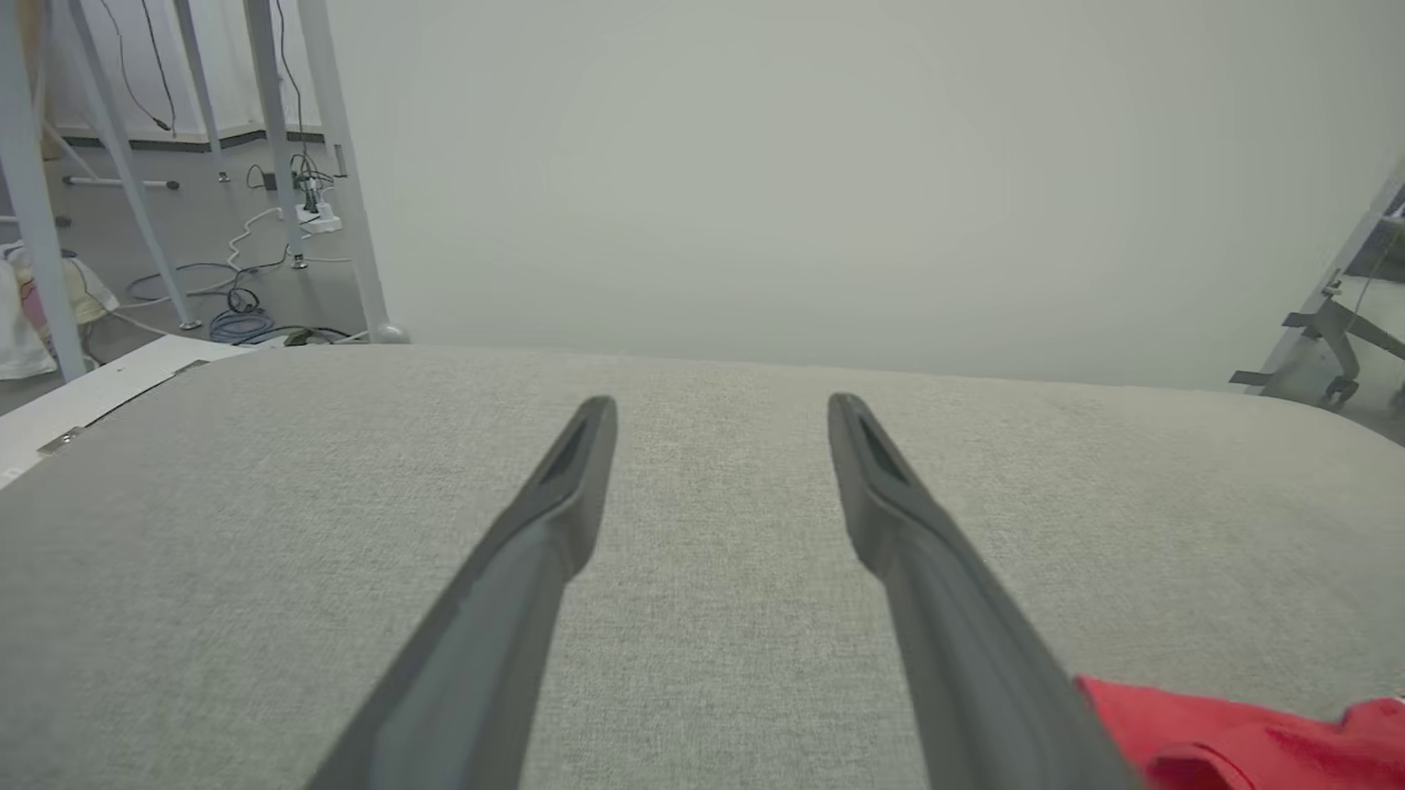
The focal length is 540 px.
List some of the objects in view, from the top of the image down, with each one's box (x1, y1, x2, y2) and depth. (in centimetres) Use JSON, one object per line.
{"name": "gray wheeled stand", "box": [244, 0, 307, 269], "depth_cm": 110.7}
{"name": "white power strip", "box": [278, 201, 342, 234], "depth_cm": 163.2}
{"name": "blue cable", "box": [125, 259, 283, 345], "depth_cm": 113.0}

